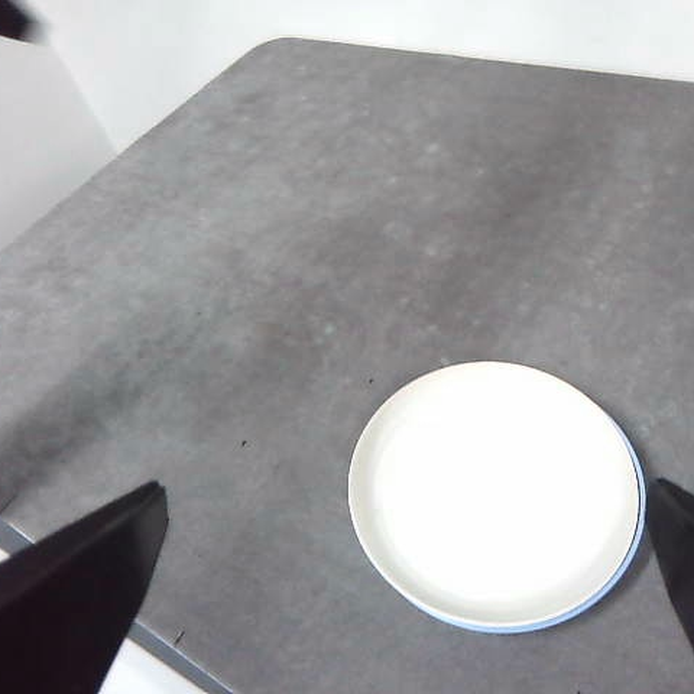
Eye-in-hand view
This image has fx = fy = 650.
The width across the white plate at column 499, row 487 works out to 21.4 cm.
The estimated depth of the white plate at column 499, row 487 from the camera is 48.6 cm.
